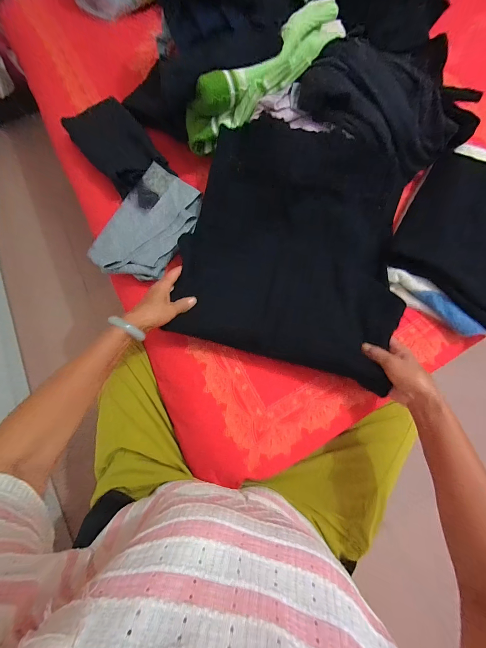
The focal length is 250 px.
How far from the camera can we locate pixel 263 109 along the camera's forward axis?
0.49 m

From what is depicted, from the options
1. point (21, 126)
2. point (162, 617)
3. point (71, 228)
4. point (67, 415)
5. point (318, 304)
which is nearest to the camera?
point (162, 617)

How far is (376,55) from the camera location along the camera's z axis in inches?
18.94

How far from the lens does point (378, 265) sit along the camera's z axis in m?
0.52

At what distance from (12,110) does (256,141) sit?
142.6 cm

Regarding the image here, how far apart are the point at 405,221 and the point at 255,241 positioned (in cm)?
34.0

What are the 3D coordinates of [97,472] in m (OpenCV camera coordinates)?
(-0.260, 0.266, 0.449)

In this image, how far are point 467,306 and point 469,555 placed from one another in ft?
1.26

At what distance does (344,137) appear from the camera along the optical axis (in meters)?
0.49

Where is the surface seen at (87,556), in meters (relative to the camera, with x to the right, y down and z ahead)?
(-0.154, 0.231, 0.249)

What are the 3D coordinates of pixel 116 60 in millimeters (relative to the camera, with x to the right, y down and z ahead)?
(-384, -802, 763)

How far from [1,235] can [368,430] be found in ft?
5.07

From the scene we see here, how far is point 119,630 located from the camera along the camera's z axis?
0.16 meters

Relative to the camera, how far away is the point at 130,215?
1.811ft

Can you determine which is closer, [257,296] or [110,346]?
[110,346]

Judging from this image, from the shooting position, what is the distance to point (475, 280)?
1.545 ft

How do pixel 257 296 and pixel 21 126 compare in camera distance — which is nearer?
pixel 257 296

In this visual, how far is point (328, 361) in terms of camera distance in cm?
46.1

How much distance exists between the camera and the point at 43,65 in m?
0.76

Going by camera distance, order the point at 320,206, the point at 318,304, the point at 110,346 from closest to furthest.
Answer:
the point at 110,346 → the point at 318,304 → the point at 320,206

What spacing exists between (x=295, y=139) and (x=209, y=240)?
0.26m

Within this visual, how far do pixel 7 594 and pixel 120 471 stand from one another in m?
0.27

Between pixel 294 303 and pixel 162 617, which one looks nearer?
pixel 162 617
